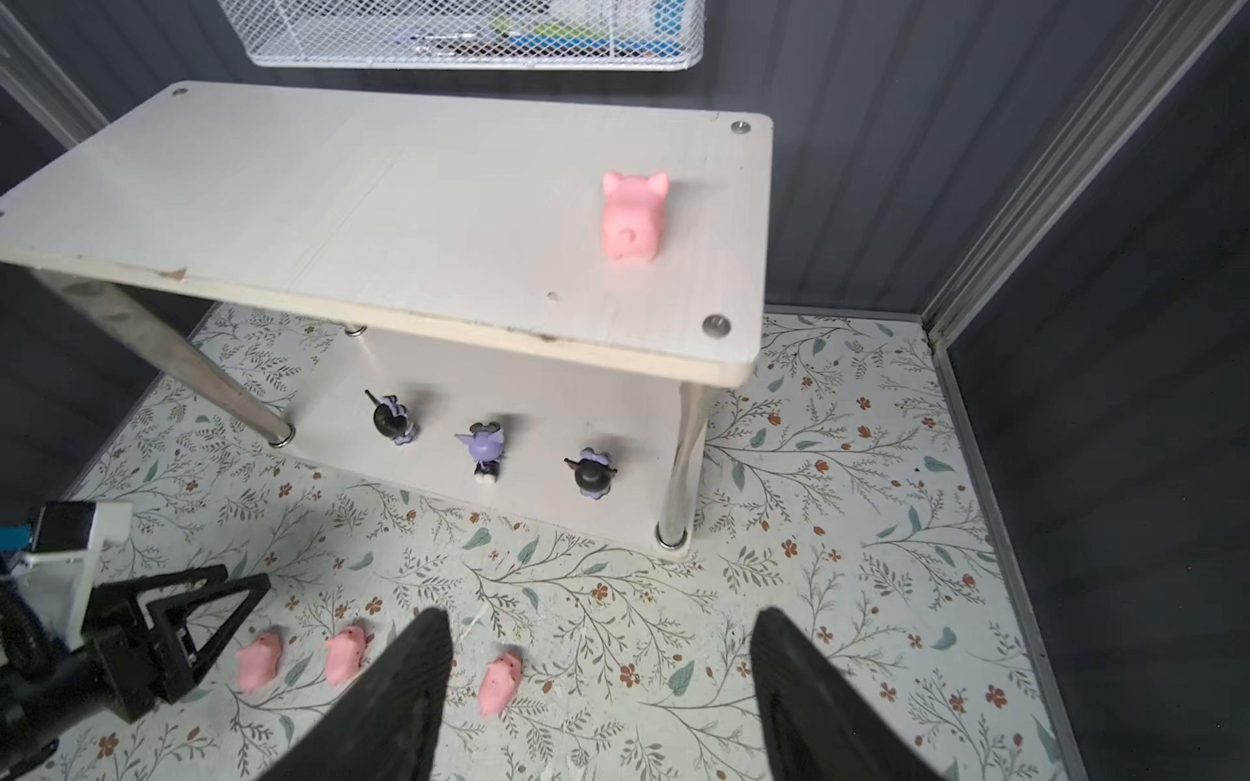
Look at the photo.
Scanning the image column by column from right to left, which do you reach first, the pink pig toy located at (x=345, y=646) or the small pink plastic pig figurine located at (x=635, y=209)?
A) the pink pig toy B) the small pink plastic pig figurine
B) the small pink plastic pig figurine
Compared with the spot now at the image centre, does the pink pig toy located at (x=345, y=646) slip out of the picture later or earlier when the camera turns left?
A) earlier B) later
B) later
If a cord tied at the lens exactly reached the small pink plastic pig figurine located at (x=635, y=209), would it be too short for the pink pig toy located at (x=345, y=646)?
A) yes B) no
A) yes
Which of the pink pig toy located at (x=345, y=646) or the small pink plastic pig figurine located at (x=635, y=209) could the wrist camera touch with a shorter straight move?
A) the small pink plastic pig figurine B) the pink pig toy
A) the small pink plastic pig figurine
